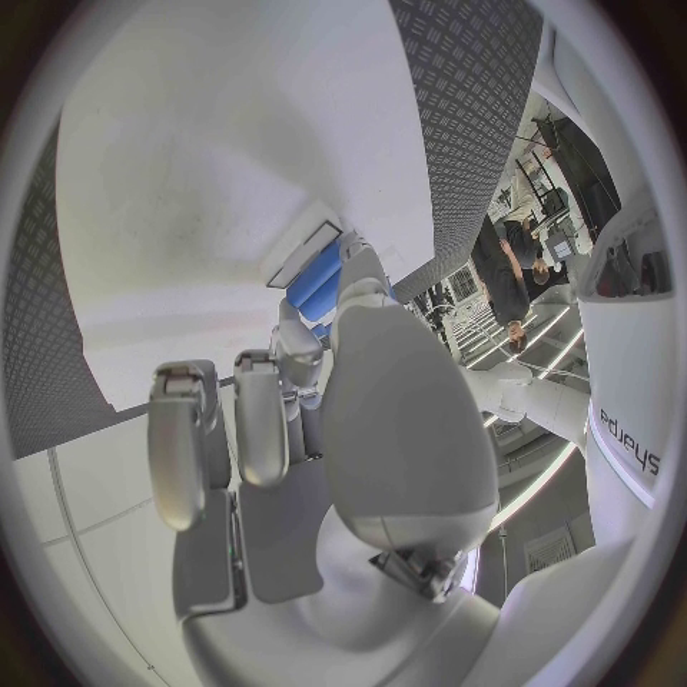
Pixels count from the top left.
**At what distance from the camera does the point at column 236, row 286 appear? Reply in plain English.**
Estimated at 12.6 centimeters.

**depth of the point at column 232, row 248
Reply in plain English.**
That's 9.4 centimeters.

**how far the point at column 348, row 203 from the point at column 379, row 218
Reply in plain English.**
It's about 3.9 centimeters.

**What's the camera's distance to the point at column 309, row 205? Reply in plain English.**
Roughly 9.7 centimeters from the viewpoint.

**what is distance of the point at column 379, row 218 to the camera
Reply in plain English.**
The camera is 13.8 centimeters from the point at column 379, row 218.

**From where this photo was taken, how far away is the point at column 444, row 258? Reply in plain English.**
It's roughly 34.3 centimeters from the lens.

